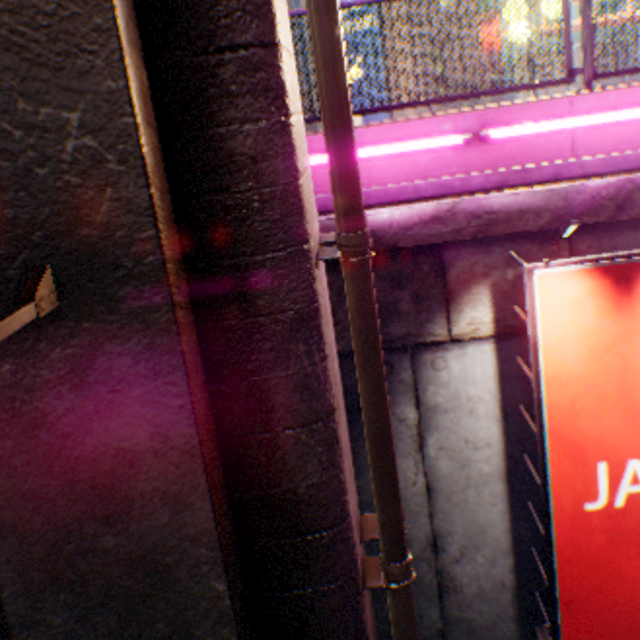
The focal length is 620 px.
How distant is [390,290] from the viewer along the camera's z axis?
20.4 feet

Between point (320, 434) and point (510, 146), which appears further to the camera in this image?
point (510, 146)

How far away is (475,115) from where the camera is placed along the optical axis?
5.99 meters

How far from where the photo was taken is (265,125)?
3588mm

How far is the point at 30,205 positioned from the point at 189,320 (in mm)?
1136

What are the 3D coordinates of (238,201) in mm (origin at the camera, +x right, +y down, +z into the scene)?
(-500, -730, 3692)

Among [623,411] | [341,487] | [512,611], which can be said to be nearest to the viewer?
[341,487]

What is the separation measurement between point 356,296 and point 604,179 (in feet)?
9.65

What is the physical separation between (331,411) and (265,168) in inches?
66.9

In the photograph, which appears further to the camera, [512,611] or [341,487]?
[512,611]

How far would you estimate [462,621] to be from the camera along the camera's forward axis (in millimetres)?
7517

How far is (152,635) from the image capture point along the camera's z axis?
4.27 meters

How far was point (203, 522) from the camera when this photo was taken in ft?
13.0

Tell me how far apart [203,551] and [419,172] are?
4017 millimetres

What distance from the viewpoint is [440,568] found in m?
7.30

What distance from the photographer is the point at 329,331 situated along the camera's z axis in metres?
4.75

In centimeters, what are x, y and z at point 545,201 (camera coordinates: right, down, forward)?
(206, -112, 572)

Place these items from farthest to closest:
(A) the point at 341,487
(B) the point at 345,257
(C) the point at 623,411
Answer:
1. (C) the point at 623,411
2. (A) the point at 341,487
3. (B) the point at 345,257

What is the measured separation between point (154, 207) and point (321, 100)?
4.32 ft

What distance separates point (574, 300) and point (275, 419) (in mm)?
2985

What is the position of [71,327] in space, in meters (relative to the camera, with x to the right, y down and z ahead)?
(-1.45, 0.03, 3.58)

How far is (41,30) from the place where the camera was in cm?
304
